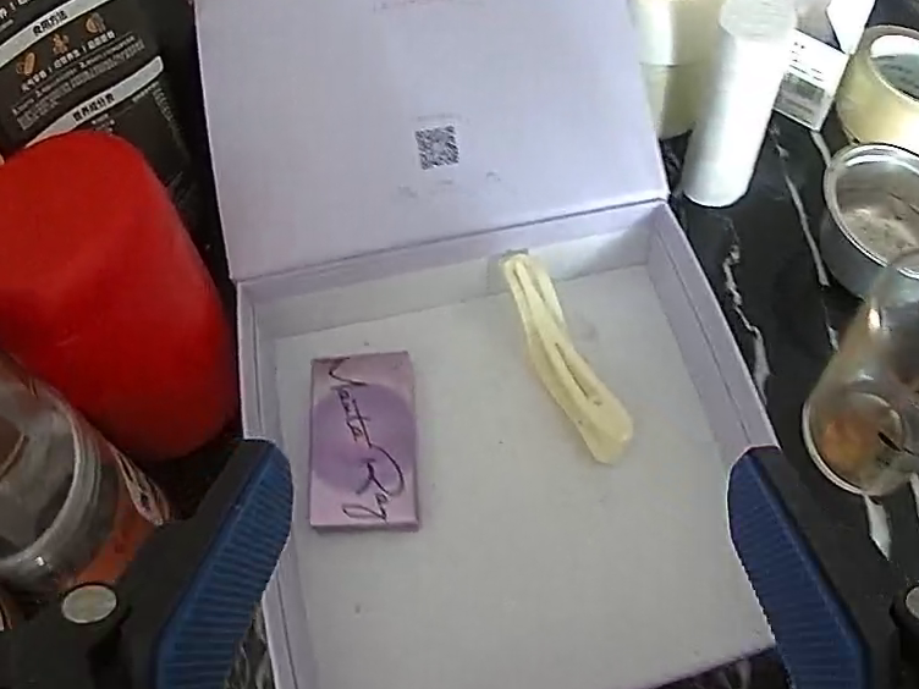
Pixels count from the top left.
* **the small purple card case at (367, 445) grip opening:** 53 millimeters
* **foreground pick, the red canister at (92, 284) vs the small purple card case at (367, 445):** The red canister
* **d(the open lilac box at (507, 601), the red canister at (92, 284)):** 224 millimeters
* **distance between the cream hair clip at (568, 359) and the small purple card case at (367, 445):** 107 millimeters
